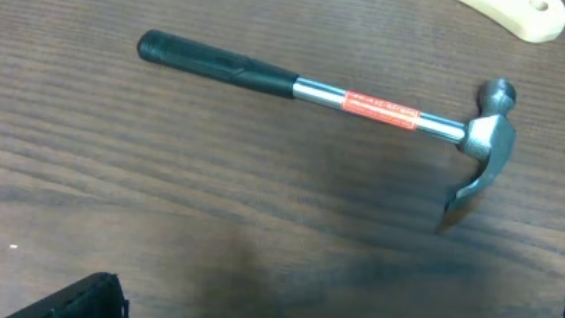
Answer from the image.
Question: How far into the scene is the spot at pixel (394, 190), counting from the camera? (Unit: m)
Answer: 0.193

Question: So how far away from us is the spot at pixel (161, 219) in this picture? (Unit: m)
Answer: 0.198

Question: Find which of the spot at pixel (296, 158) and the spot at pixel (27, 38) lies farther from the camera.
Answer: spot at pixel (27, 38)

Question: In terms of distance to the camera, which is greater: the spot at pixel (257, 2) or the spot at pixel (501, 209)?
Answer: spot at pixel (257, 2)

